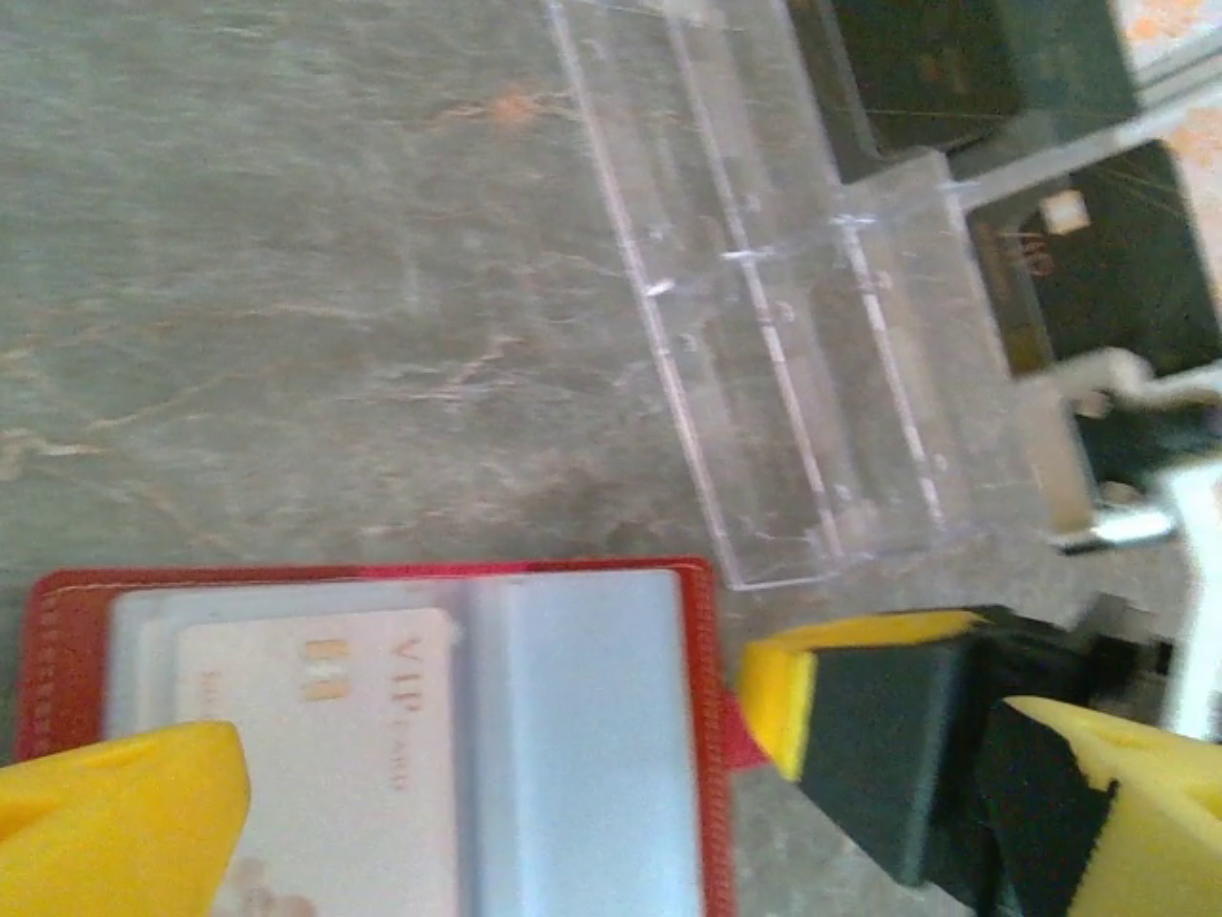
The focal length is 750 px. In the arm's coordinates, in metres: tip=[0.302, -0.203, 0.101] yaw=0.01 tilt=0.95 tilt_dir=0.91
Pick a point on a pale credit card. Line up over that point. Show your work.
Pale credit card: at (337, 702)
Going straight down, the gripper lands at: (367, 705)
Error right in the image ≈ -0.007 m
Error up in the image ≈ 0.001 m
Image right, in the arm's axes = (cos(yaw), sin(yaw)) = (cos(0.01), sin(0.01)) = (1.000, 0.010)
Image up, in the arm's axes = (-sin(yaw), cos(yaw)) = (-0.010, 1.000)
Move = error right × image right + error up × image up = -0.007 × (1.000, 0.010) + 0.001 × (-0.010, 1.000) = (-0.007, 0.001) m
Goal = tip + move = (0.302, -0.203) + (-0.007, 0.001) = (0.295, -0.202) m
Length of the move = √((-0.007)² + 0.001²) = 0.007 m
Already lined up (within 0.02 m)? 0.007 < 0.02, so yes
